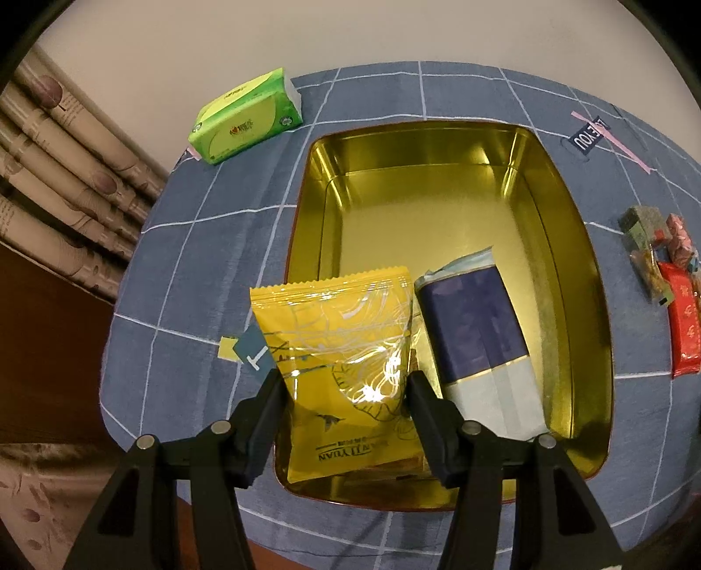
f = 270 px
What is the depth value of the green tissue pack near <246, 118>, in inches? 9.5 inches
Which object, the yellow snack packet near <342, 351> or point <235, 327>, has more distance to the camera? point <235, 327>
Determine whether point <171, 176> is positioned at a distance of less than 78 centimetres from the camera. yes
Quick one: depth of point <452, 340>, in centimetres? 14.3 centimetres
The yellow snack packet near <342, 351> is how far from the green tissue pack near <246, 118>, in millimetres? 292 millimetres
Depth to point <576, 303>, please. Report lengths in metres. 0.125 metres
